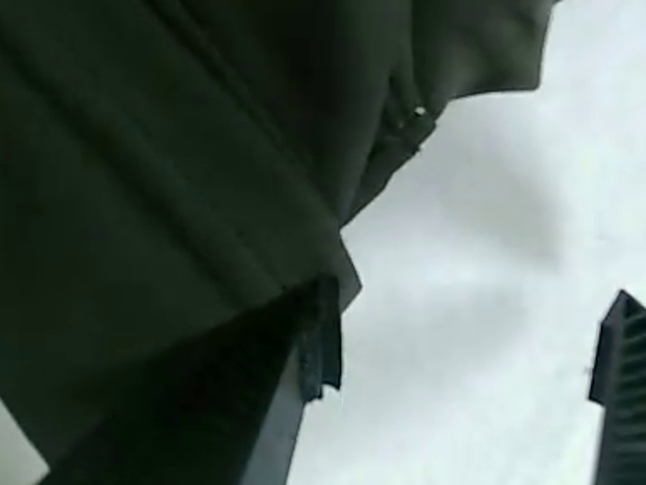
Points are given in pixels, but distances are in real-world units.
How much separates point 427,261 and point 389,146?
0.02 m

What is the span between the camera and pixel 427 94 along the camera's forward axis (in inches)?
4.65

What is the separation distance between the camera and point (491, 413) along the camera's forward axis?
13.9 cm

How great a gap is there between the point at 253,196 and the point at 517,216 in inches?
1.76

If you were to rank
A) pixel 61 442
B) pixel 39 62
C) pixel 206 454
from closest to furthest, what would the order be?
pixel 206 454
pixel 39 62
pixel 61 442

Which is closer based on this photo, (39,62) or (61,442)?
(39,62)

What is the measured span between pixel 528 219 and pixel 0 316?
0.09 m

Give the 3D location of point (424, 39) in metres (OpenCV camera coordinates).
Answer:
(0.016, -0.031, 0.114)

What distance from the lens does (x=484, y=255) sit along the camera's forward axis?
0.422 feet

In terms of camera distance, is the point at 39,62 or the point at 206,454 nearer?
the point at 206,454

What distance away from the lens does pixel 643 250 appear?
0.13 metres

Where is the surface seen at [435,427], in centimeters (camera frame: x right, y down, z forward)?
(2.1, 3.4, 14.0)

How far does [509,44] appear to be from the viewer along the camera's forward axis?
0.370 feet

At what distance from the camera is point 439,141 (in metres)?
0.12

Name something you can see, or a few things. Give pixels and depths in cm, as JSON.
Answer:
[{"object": "dark shirt", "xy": [134, 49], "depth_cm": 11.5}]

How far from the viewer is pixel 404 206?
0.13 m

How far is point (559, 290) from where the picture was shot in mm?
131

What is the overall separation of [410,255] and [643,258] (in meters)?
0.04
